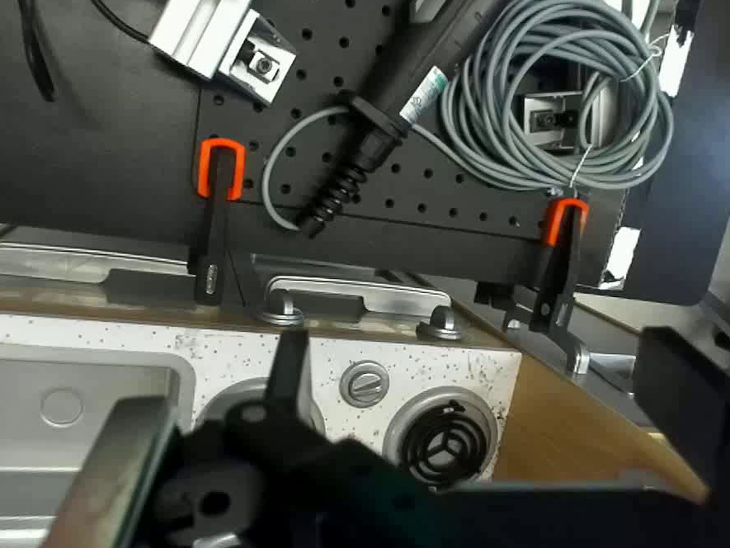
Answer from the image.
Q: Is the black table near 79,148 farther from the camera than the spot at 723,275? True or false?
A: false
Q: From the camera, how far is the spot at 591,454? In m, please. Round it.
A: approx. 0.56 metres
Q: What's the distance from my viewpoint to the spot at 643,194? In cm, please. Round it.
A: approx. 48 centimetres
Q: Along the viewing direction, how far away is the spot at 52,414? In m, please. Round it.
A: approx. 0.62 metres
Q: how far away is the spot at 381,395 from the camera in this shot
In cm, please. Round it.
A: approx. 64 centimetres
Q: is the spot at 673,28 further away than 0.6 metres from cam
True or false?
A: false
